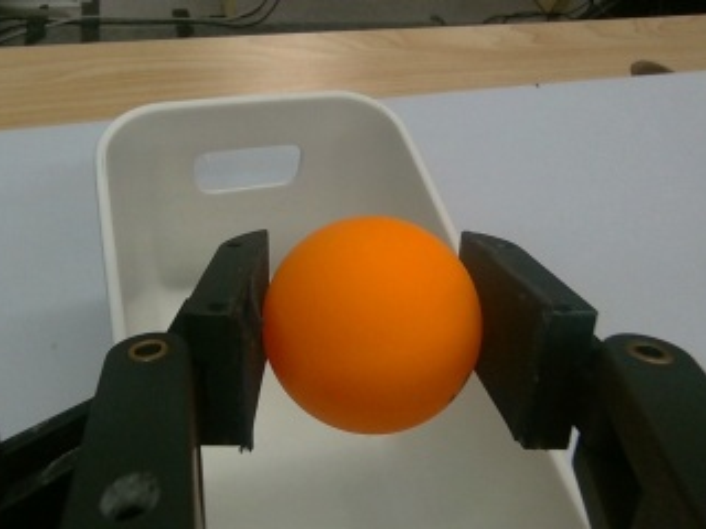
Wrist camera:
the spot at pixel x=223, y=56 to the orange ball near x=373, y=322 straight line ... 33.2 centimeters.
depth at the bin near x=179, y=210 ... 18.8 centimeters.
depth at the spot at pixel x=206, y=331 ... 7.4 centimeters.
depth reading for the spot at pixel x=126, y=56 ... 33.2 centimeters.
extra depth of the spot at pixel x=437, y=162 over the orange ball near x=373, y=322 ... 22.6 centimeters.
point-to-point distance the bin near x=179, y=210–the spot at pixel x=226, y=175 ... 9.1 centimeters.
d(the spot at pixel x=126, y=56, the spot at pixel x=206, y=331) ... 33.5 centimeters.
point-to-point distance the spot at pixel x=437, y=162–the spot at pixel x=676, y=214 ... 15.6 centimeters.
